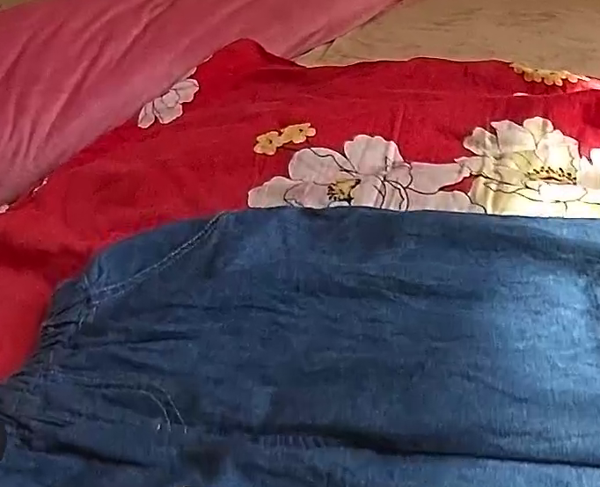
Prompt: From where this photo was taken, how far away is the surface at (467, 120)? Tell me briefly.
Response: I'd estimate 16.6 in.

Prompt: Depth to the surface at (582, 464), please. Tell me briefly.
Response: It's roughly 6.9 in from the lens.

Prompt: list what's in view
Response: Blue denim-like garment, red floral fabric, pink fabric, beige surface

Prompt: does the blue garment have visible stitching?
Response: Yes, near its left side

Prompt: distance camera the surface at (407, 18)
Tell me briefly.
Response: I'd say 37.4 in.

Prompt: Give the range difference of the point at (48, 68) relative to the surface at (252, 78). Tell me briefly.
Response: -3.9 in, approximately.

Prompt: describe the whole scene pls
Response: A blue denim-like garment with a gathered edge lies across the foreground, on top of a red fabric printed with big pale flowers and small yellow ones. Behind it on the left is a plain pink fabric item, and a beige surface shows along the top. Brighter light falls on the right side of the garment.

